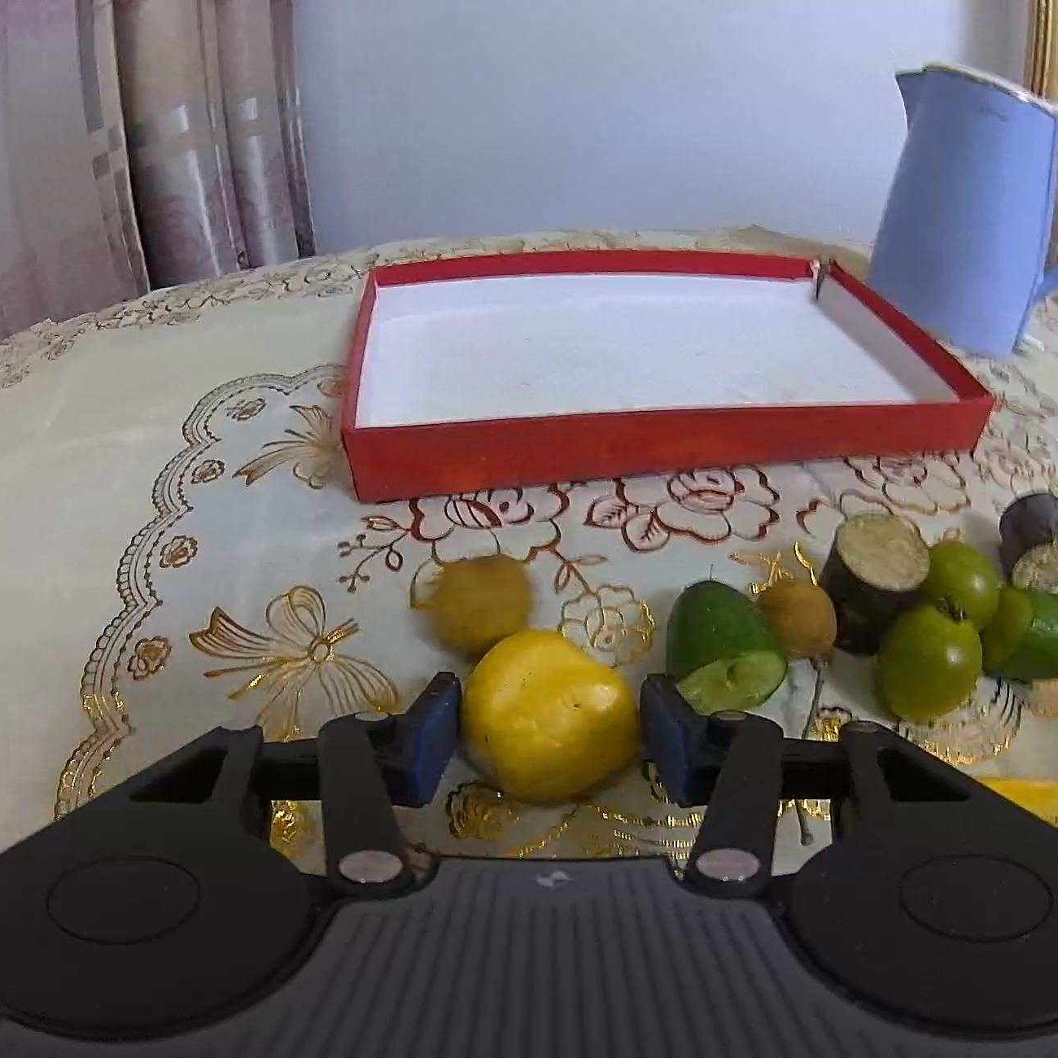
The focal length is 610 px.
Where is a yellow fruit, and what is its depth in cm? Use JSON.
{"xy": [548, 721], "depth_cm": 13.0}
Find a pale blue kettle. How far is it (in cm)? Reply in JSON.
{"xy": [960, 247], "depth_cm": 34.7}
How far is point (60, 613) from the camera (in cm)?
17.9
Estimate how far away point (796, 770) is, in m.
0.09
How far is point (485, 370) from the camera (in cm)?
29.6
